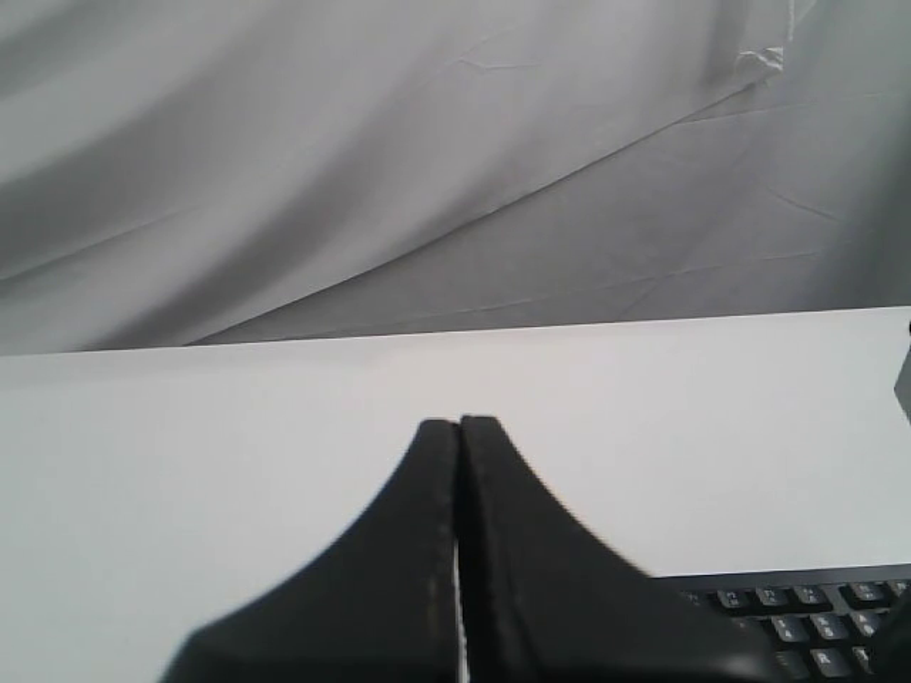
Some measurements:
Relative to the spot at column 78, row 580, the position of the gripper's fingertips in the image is higher.
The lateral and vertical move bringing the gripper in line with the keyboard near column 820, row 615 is 12 centimetres right and 10 centimetres down.
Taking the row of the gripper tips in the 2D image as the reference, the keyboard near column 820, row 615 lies below it.
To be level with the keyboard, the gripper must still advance 8 centimetres.
